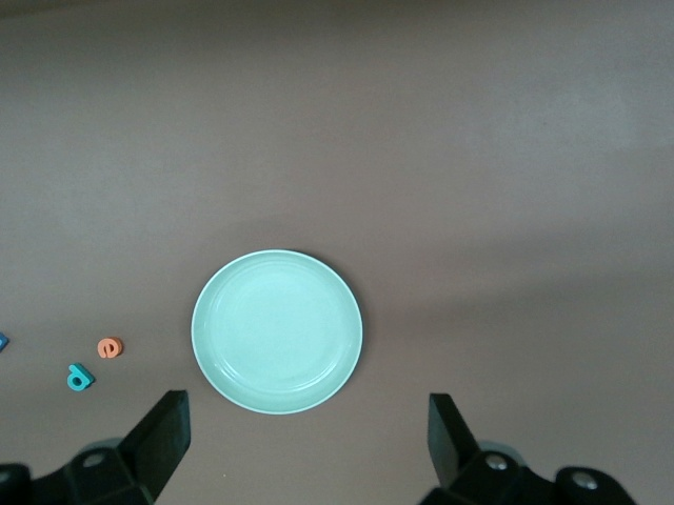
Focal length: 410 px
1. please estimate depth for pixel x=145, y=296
The distance from the camera to pixel x=145, y=296 comes out to 19.4 in.
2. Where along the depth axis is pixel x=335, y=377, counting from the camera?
The depth at pixel x=335, y=377 is 19.4 in.
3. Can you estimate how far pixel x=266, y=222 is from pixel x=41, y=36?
A straight line from pixel x=41, y=36 to pixel x=266, y=222 would be 12.8 in long.
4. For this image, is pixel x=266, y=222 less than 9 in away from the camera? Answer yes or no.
No.
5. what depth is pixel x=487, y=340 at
From where the picture was taken, pixel x=487, y=340 is about 19.8 in away.
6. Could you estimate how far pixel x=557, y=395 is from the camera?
Pixel x=557, y=395 sits 20.1 in from the camera.
